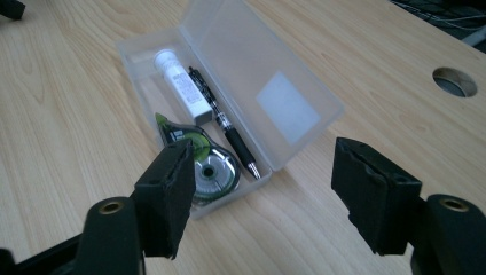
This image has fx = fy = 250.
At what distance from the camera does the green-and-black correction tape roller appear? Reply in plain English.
The camera is separated from the green-and-black correction tape roller by 20.2 cm.
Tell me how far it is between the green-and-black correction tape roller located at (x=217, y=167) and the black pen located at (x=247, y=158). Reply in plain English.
The distance separating the green-and-black correction tape roller located at (x=217, y=167) and the black pen located at (x=247, y=158) is roughly 3.0 cm.
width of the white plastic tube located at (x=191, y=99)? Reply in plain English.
Edge to edge, the white plastic tube located at (x=191, y=99) spans 1.9 cm.
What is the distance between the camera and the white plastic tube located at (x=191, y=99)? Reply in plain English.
In camera coordinates, the white plastic tube located at (x=191, y=99) has a depth of 22.9 cm.
